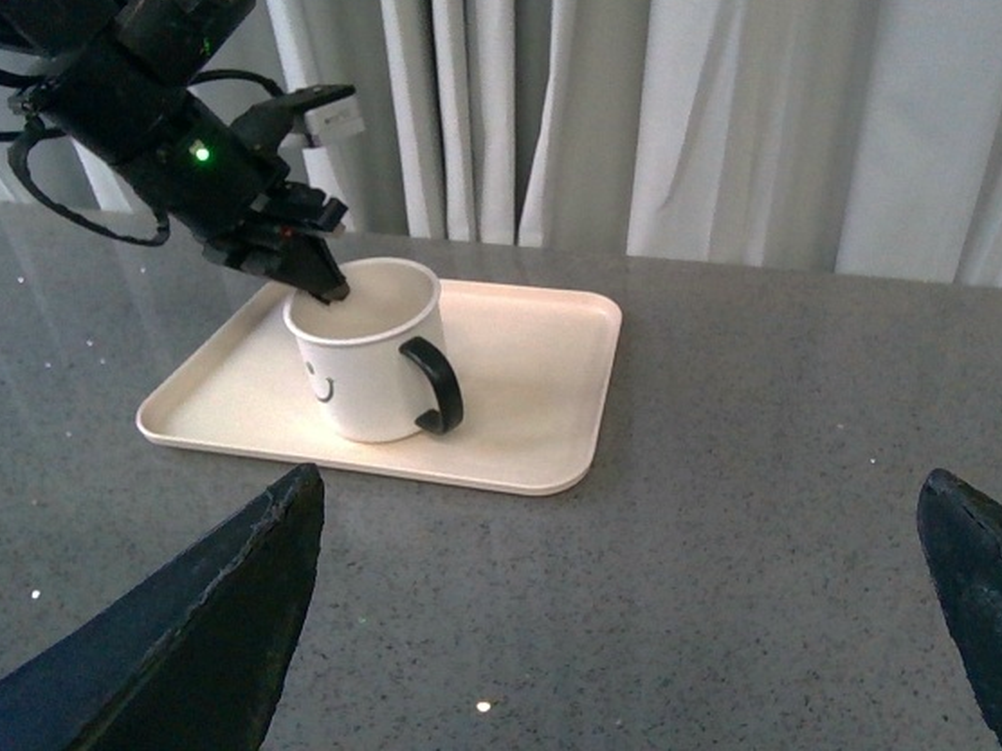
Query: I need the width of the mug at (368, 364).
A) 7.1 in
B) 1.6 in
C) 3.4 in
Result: C) 3.4 in
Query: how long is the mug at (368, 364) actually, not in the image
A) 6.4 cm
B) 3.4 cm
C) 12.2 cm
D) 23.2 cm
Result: C) 12.2 cm
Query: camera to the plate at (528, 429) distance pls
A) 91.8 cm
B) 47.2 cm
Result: B) 47.2 cm
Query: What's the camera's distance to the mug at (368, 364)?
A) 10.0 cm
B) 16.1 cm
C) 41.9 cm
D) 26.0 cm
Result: C) 41.9 cm
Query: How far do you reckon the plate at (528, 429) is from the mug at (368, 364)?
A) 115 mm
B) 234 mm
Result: A) 115 mm
